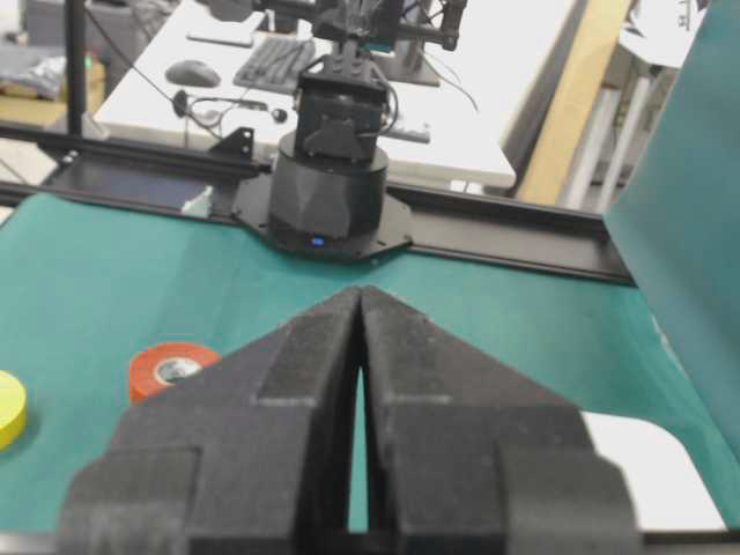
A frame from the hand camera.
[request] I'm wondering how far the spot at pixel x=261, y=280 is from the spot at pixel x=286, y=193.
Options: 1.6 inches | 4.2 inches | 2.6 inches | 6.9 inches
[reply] 4.2 inches
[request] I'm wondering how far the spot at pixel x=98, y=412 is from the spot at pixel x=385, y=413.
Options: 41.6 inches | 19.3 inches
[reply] 19.3 inches
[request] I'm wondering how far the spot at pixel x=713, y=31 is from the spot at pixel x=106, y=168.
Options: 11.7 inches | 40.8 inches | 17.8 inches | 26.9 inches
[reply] 26.9 inches
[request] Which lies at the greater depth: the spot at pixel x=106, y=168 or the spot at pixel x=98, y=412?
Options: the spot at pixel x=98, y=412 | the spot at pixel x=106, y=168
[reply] the spot at pixel x=106, y=168
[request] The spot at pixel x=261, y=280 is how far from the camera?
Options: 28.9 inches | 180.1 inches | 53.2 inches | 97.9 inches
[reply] 28.9 inches
